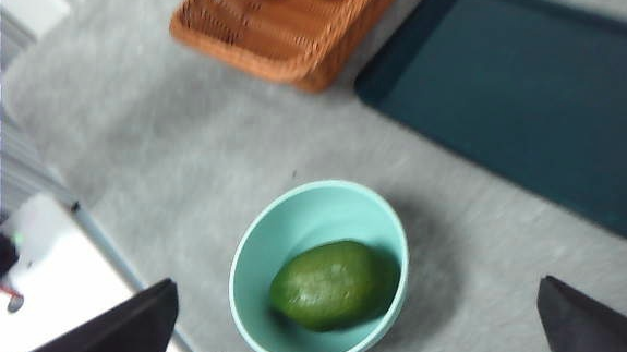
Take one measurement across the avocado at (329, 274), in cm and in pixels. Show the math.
Real span ≈ 5.5 cm
Opposite edges: (321, 244), (346, 328)
Apparent span = √((346 − 321)² + (328 − 244)²) = 88 px
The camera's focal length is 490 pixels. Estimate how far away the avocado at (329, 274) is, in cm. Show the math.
Distance = focal length × real span / apparent span = 490 × 5.5 / 88 = 30.6 cm
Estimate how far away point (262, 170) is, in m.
0.430
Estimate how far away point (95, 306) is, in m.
0.418
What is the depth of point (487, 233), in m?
0.338
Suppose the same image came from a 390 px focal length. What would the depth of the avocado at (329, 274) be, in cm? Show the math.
Distance = focal length × real span / apparent span = 390 × 5.5 / 88 = 24.4 cm
